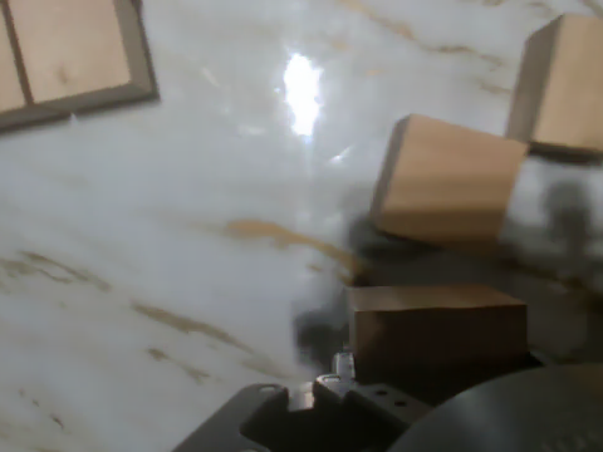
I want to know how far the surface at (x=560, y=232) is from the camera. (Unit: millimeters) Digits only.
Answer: 334
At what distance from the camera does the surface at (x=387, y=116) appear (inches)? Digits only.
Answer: 12.9
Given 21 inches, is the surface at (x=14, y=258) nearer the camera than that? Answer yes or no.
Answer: Yes
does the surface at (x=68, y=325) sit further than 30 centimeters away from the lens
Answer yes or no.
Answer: Yes
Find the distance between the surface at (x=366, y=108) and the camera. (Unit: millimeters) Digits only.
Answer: 329
